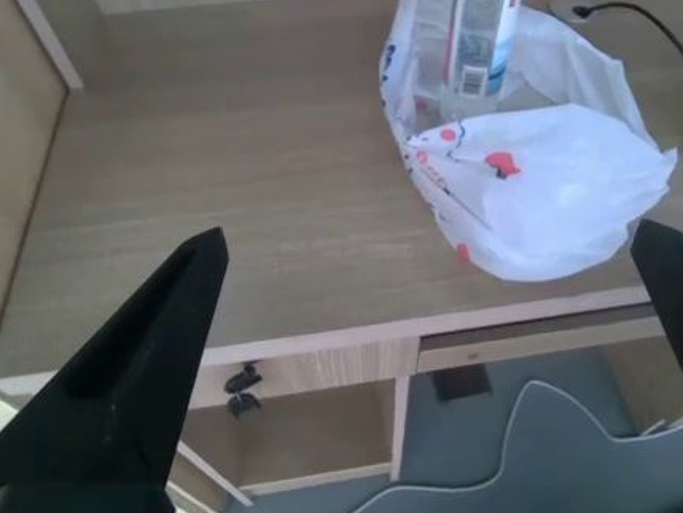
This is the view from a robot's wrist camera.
1. Depth estimate for the bag at (538, 191), please.
A) 67.4 cm B) 134.4 cm C) 17.0 cm D) 33.8 cm
D
2. How far is the spot at (671, 430) from me, looking through this camera?
A) 49.0 cm B) 12.0 cm C) 24.2 cm D) 99.1 cm
D
3. whether the spot at (242, 99) is farther from the viewer than the spot at (545, 258)
A) Yes B) No
A
4. Which of these two is further from the camera: the spot at (642, 105), the spot at (320, 321)?
A) the spot at (320, 321) B) the spot at (642, 105)
B
5. Which of the spot at (118, 214) and the spot at (346, 400) is the camera farther from?
A) the spot at (118, 214) B) the spot at (346, 400)
B
